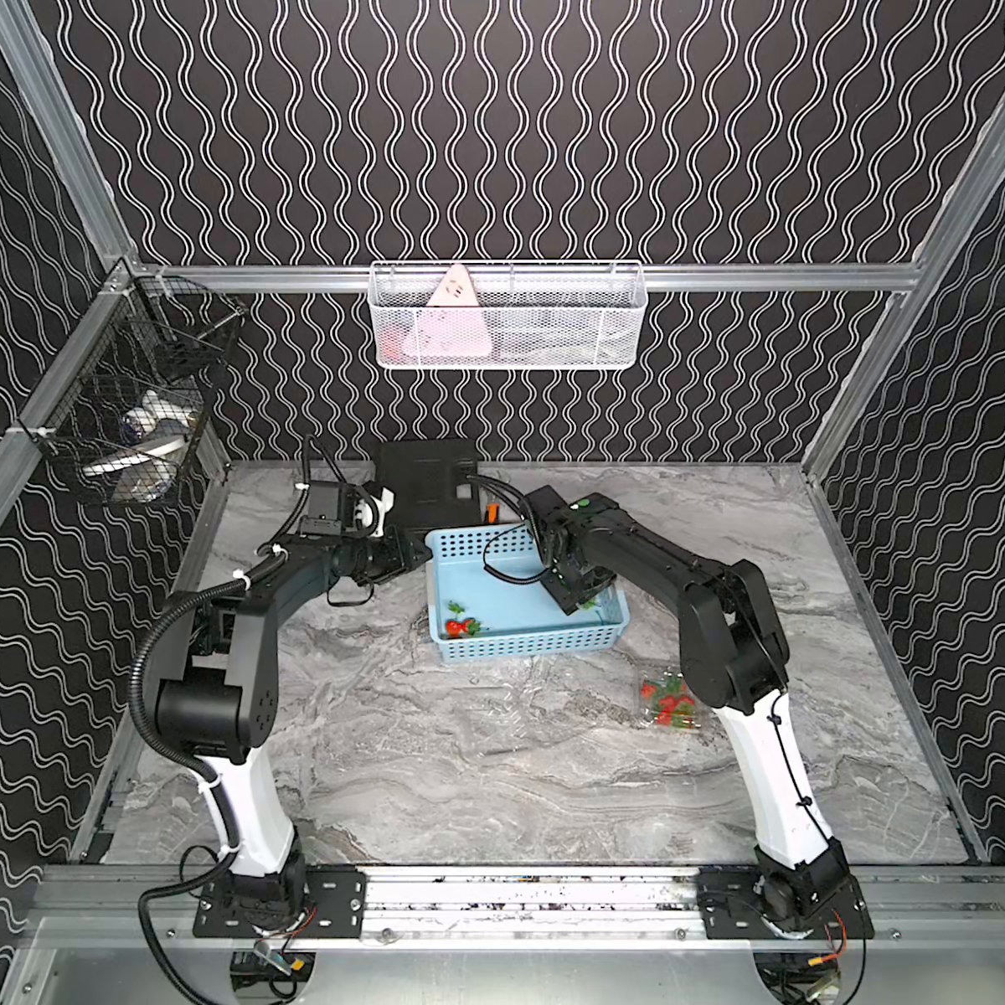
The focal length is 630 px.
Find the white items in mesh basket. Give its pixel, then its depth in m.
(153, 434), 0.876 m
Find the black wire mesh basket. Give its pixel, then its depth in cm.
(126, 425), 85.1 cm
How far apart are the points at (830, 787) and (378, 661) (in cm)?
66.1
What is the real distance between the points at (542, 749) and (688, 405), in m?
0.683
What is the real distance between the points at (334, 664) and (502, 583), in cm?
29.4
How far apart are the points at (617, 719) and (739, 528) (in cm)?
45.2
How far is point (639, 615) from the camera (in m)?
1.017
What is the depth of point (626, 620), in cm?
91.6
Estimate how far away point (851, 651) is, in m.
0.977
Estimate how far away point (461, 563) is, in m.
1.062
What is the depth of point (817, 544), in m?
1.111
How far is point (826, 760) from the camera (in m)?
0.872
